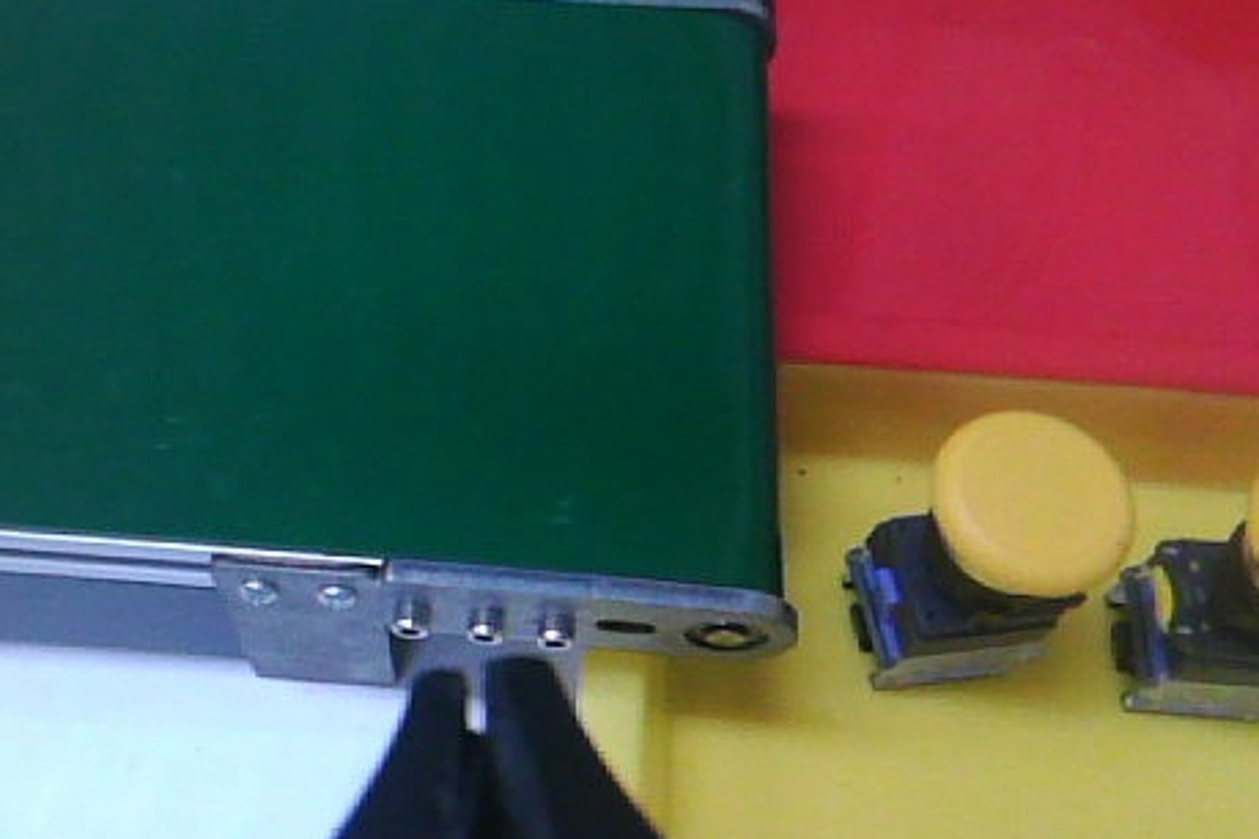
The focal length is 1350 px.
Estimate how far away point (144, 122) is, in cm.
31.2
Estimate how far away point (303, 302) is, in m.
0.29
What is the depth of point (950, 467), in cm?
26.3
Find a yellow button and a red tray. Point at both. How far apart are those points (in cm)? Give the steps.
Yellow button: at (1032, 503), depth ≈ 25.9 cm
Red tray: at (1068, 64), depth ≈ 41.2 cm
Offset in the image plane ≈ 14.2 cm
Depth offset = 41.2 − 25.9 = 15.3 cm
Total distance = √(offset in the image plane² + depth offset²) = √(14.2² + 15.3²) = 20.9 cm
